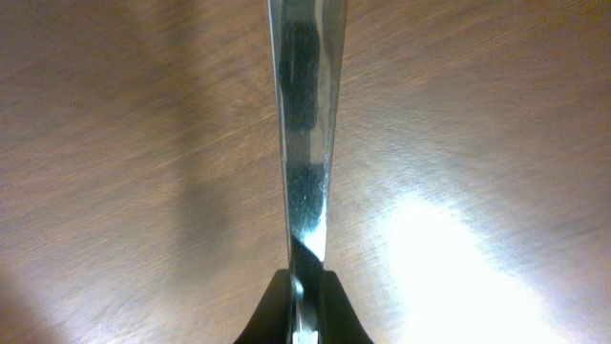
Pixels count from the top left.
how far away is the spot at (x=502, y=176) from the camera in this shot
No need to be exact. Write numbers in words. Sixteen centimetres
What is the true 3D distance from the spot at (x=502, y=176) to the spot at (x=203, y=300)? No need to be exact. Write numbers in words. Seventeen centimetres
What's the range from the camera to the spot at (x=424, y=183)? No need to be exact. Write numbers in words. Fifteen centimetres
The spot at (x=137, y=235) is how far from the camera? No need to be exact. Write numbers in words. Fifteen centimetres
Of the two, the spot at (x=273, y=73) and the spot at (x=203, y=300), which one is farther back? The spot at (x=203, y=300)
Find the depth of the spot at (x=66, y=223). No need to be exact. Write numbers in words. Fourteen centimetres
Find the distance between the spot at (x=525, y=92) and the camera. No need to be exact. Write numbers in words. Fourteen centimetres
